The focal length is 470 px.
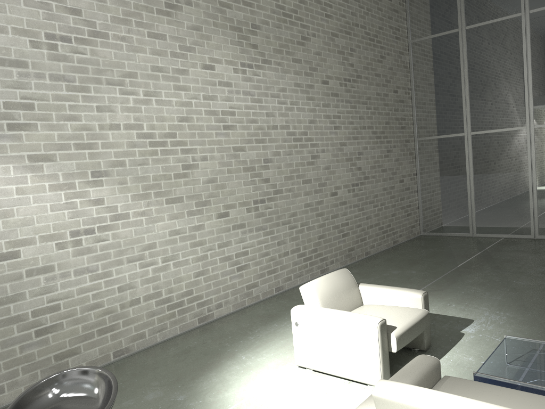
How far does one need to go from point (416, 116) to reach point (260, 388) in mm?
7466

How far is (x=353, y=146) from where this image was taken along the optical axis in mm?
7966

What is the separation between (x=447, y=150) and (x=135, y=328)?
280 inches

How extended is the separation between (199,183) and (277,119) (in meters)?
1.68

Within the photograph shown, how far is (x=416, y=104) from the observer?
9.68 m

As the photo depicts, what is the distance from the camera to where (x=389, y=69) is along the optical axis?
9003 mm

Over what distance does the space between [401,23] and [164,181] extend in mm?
6679

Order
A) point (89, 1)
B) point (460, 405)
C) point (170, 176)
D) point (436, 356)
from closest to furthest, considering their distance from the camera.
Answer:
point (460, 405) → point (436, 356) → point (89, 1) → point (170, 176)

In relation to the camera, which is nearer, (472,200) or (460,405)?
(460,405)

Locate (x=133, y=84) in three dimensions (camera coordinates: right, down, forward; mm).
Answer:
(-1401, -1208, 4771)

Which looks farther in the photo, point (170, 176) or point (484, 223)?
point (484, 223)

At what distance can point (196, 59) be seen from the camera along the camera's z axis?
5.39m

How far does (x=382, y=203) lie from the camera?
8741 mm

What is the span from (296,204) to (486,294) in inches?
107

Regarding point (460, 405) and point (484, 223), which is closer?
point (460, 405)

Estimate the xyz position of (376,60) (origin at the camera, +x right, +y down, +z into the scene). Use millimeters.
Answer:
(1901, -2621, 8623)

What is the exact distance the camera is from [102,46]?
4.52m

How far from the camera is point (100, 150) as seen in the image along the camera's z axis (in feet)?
14.7

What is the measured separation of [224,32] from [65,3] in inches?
78.0

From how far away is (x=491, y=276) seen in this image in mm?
6345

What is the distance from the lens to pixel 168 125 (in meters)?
5.09

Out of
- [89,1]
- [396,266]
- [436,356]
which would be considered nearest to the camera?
[436,356]

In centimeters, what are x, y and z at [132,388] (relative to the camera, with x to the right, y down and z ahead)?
(-117, 154, 395)
